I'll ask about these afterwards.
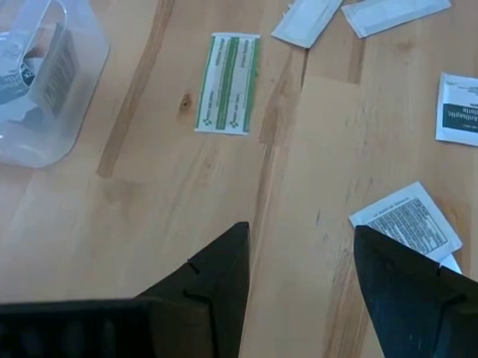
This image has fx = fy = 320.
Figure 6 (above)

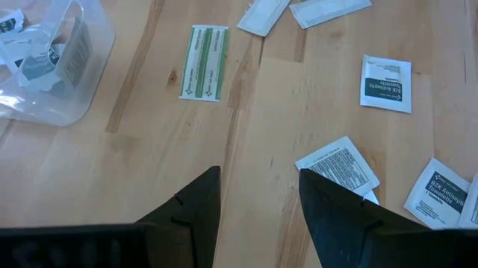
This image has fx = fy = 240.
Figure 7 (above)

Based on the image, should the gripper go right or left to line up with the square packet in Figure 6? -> right
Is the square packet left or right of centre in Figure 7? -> right
